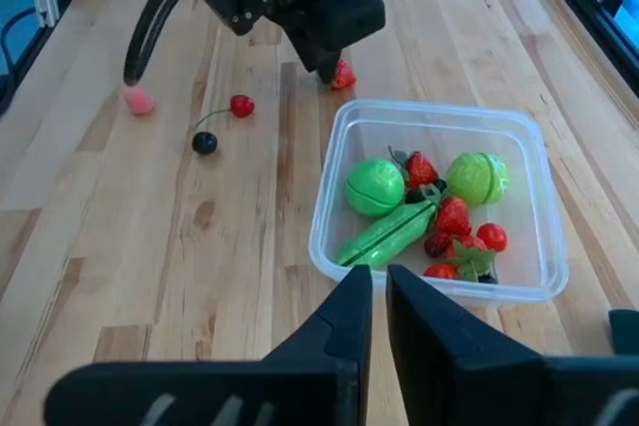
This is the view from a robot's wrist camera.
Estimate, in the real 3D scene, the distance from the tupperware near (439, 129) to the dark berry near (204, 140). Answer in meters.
About 0.240 m

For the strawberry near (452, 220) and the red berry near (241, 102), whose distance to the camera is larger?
The red berry

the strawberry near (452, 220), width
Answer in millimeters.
About 27 mm

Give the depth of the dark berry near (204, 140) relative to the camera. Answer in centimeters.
About 39.1 cm

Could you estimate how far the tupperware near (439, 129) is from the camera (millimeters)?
About 398 mm

